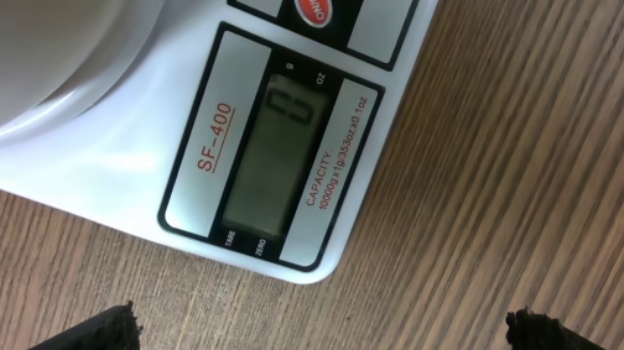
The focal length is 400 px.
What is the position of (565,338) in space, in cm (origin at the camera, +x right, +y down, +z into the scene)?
(5.1, 3.3, 7.6)

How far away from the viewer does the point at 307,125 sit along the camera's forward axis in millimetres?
132

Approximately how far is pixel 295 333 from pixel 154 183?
3.12 inches

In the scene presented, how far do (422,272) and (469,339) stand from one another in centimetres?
3.5

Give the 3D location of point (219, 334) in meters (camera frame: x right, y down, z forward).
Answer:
(-0.036, 0.063, 0.158)

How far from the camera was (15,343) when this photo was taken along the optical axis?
0.160 meters

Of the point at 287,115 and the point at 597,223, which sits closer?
the point at 287,115

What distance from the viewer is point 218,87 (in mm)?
127

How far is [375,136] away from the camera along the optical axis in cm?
13.4

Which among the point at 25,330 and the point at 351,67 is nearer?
the point at 351,67

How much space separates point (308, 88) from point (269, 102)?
0.013m

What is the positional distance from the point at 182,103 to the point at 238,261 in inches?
2.13

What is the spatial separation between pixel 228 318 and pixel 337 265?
0.051m

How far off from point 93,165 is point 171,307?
0.207 ft

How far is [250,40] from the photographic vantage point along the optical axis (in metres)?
0.126

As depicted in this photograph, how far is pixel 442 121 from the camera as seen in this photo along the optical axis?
0.488ft

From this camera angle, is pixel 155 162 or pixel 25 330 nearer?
pixel 155 162

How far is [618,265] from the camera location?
0.153m

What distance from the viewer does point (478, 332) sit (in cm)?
15.7

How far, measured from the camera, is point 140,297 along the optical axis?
157 mm

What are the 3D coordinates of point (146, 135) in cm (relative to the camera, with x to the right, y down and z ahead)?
(-5.1, -1.2, 12.8)
